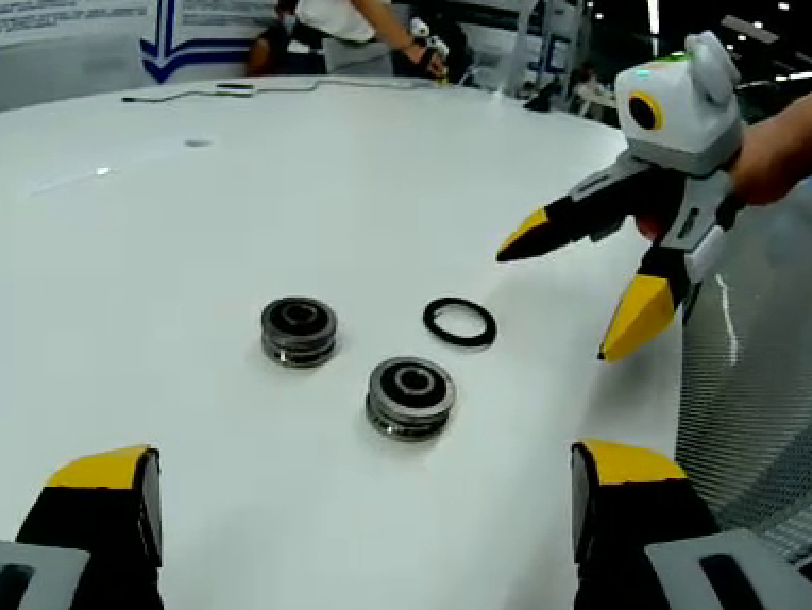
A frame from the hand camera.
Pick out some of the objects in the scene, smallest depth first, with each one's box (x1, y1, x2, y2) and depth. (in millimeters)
- metal bearing: [366, 357, 455, 440], 193 mm
- metal bearing: [261, 298, 336, 368], 228 mm

